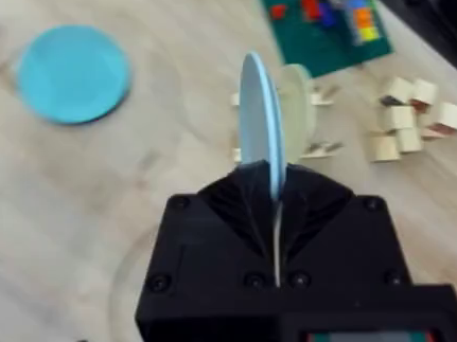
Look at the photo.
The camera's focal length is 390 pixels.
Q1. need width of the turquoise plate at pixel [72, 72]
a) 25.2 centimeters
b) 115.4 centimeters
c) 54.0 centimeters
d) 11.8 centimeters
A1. d)

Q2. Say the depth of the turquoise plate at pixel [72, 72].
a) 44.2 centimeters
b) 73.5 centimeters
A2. a)

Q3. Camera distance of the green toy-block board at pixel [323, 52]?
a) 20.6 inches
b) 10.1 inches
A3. a)

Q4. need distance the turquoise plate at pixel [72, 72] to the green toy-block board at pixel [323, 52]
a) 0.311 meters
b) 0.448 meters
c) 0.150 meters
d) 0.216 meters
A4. a)

